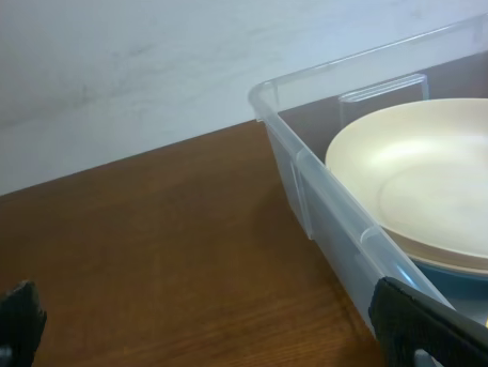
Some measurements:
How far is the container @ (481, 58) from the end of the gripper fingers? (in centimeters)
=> I estimate 41.1 cm.
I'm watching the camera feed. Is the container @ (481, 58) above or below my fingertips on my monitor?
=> In the photo, the container @ (481, 58) is above the fingertips.
